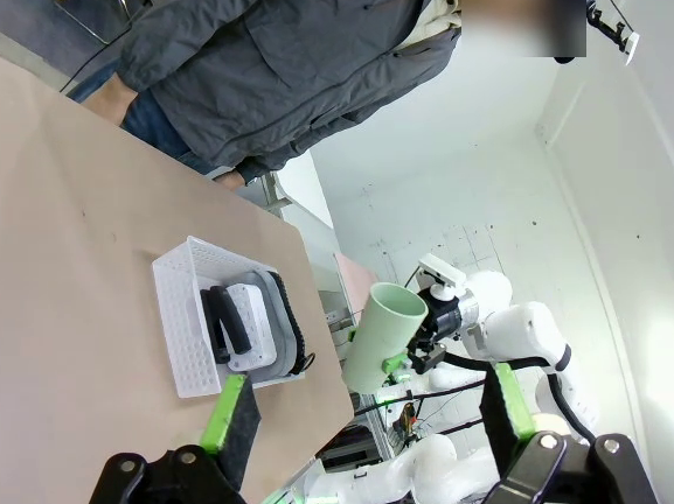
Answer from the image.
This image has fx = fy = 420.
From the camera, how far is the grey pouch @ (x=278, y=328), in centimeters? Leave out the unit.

69.2

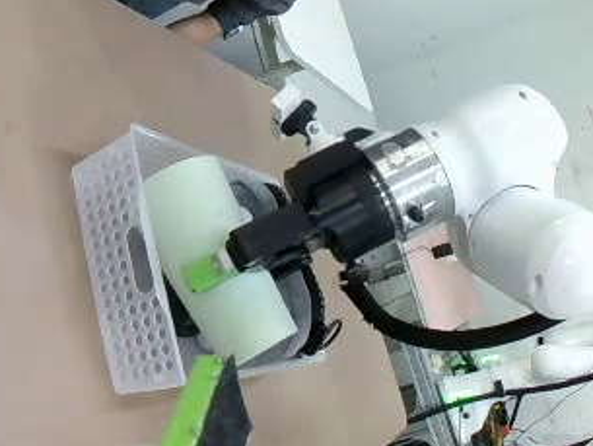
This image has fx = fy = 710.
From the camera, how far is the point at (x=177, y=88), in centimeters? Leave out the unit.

80.7

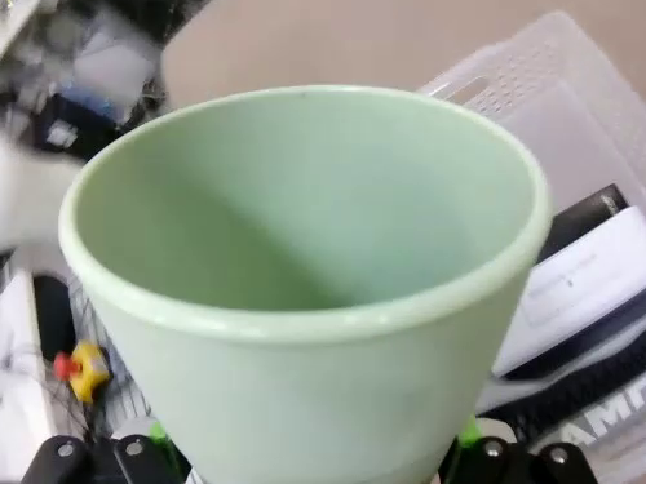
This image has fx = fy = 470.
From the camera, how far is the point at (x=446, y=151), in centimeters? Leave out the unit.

9.9

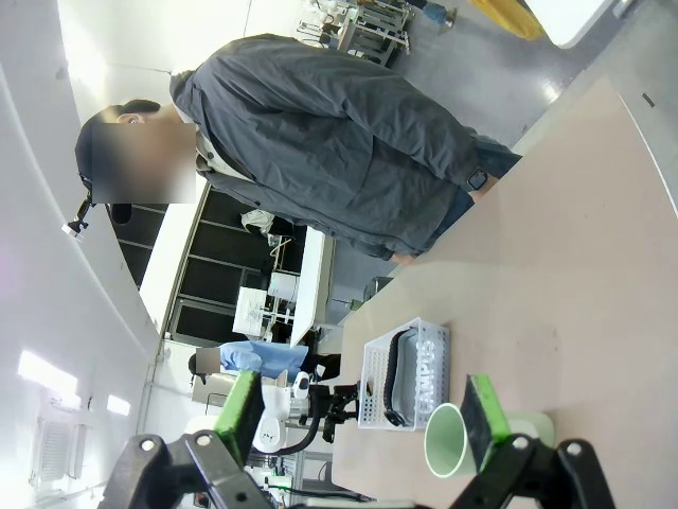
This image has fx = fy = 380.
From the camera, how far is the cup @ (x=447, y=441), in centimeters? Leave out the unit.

41.6

